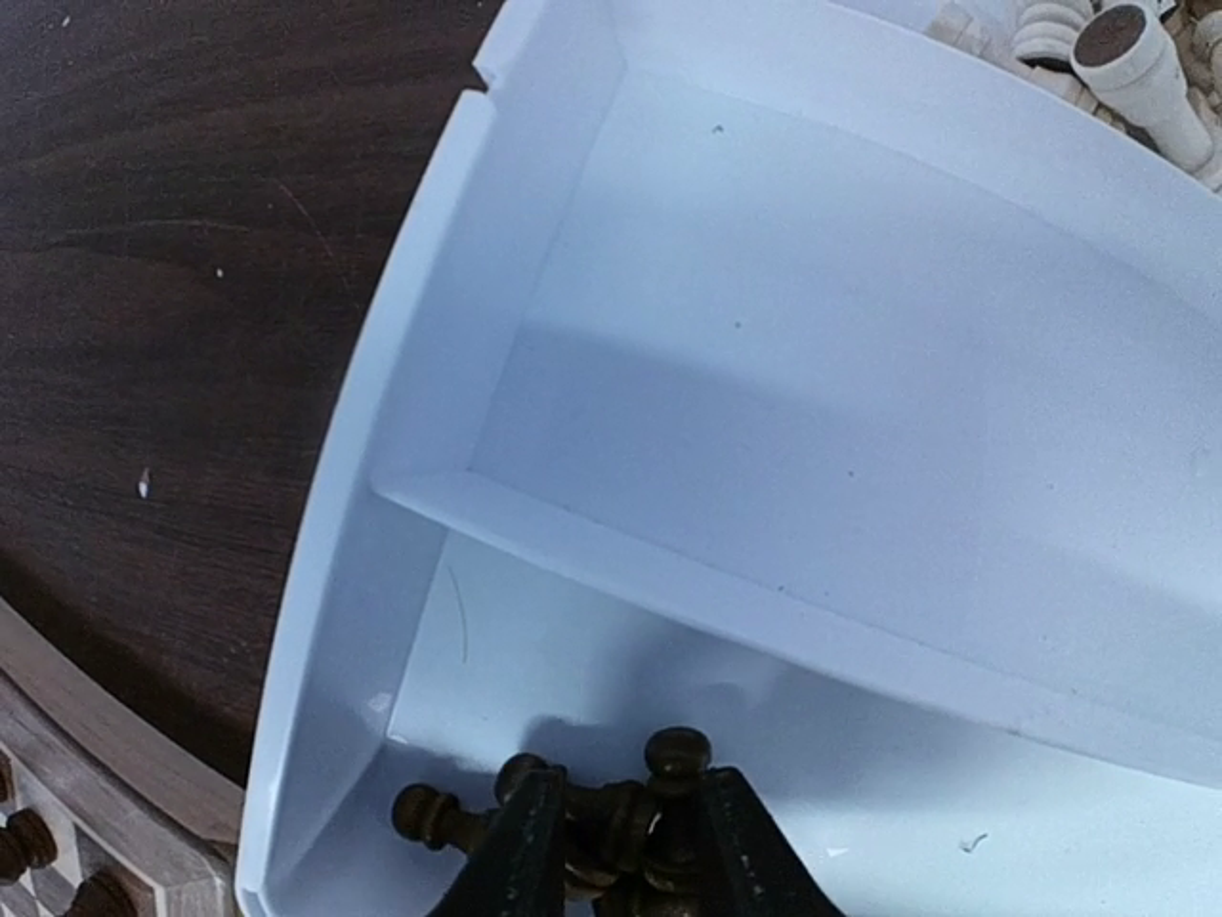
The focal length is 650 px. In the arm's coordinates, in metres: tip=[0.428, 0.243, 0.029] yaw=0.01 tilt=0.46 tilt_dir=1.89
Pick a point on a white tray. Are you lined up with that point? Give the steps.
White tray: at (787, 339)
Going straight down, the gripper lands at: (634, 787)
Error right in the picture ≈ 0.025 m
Error up in the picture ≈ 0.072 m
Picture right, in the arm's axes = (cos(yaw), sin(yaw)) = (cos(0.01), sin(0.01)) = (1.000, 0.010)
Picture up, in the arm's axes = (-sin(yaw), cos(yaw)) = (-0.010, 1.000)
Move = error right * picture right + error up * picture up = 0.025 * (1.000, 0.010) + 0.072 * (-0.010, 1.000) = (0.024, 0.072) m
New position = tip + move = (0.428, 0.243) + (0.024, 0.072) = (0.452, 0.315) m
Distance to move = sqrt(0.024^2 + 0.072^2) = 0.076 m
Lined up (within 0.02 m)? 0.076 >= 0.02, so no
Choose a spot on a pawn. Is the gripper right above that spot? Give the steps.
Pawn: at (426, 816)
Going straight down, the gripper lands at: (634, 787)
Error right in the picture ≈ -0.039 m
Error up in the picture ≈ -0.012 m
Picture right, in the arm's axes = (cos(yaw), sin(yaw)) = (cos(0.01), sin(0.01)) = (1.000, 0.010)
Picture up, in the arm's axes = (-sin(yaw), cos(yaw)) = (-0.010, 1.000)
Move = error right * picture right + error up * picture up = -0.039 * (1.000, 0.010) + (-0.012) * (-0.010, 1.000) = (-0.039, -0.012) m
New position = tip + move = (0.428, 0.243) + (-0.039, -0.012) = (0.389, 0.231) m
Distance to move = sqrt((-0.039)^2 + (-0.012)^2) = 0.041 m
Lined up (within 0.02 m)? 0.041 >= 0.02, so no
